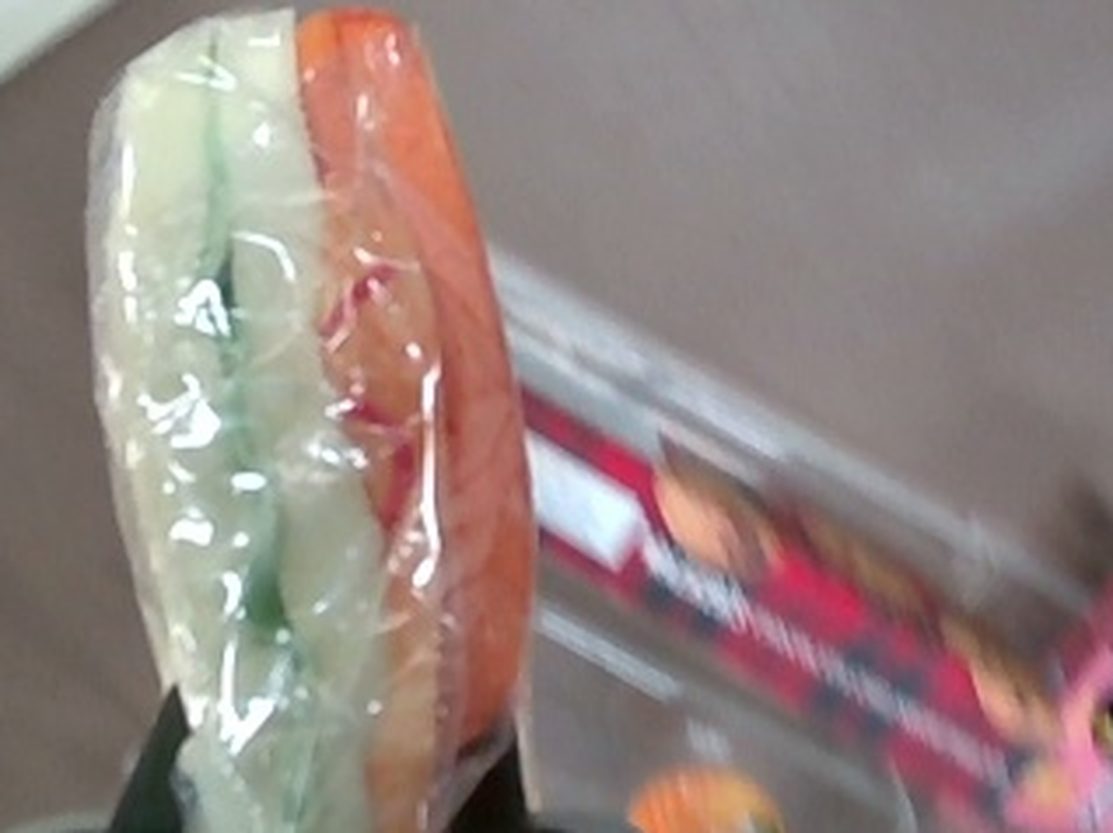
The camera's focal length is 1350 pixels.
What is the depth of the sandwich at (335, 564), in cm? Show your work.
Physical span: about 4.1 cm
Opposite edges: (133, 586), (533, 544)
Span in the image = sqrt((533 - 133)^2 + (586 - 544)^2) = 402 px
Distance from the camera = focal length * physical span / span in the image = 1350 * 4.1 / 402 = 13.8 cm
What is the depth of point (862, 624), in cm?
40.5
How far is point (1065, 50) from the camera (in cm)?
48.7
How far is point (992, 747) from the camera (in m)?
0.407
